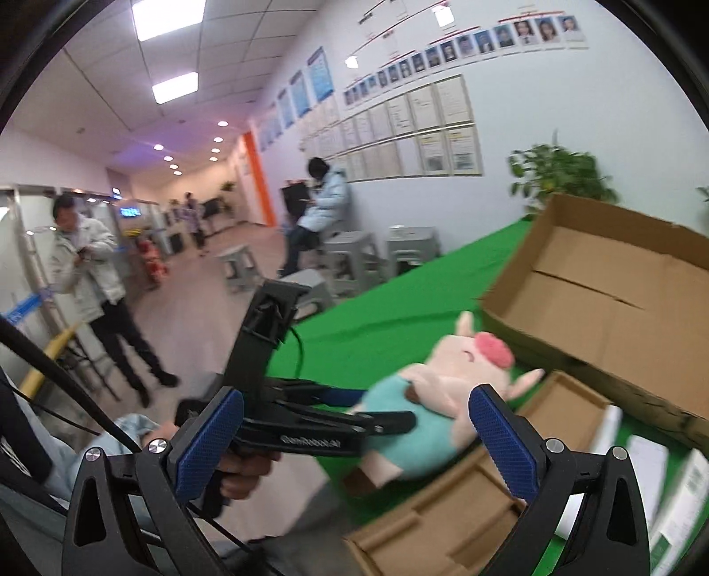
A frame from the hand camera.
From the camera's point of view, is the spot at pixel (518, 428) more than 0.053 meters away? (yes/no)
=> yes
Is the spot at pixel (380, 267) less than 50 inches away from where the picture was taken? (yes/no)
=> no
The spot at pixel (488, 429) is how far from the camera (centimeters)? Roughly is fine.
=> ~10 centimeters
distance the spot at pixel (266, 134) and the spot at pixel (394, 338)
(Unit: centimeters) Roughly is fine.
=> ~493 centimeters
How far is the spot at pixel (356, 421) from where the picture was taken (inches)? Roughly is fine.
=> ~7 inches
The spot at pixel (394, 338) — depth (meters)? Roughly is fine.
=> ~0.52 meters
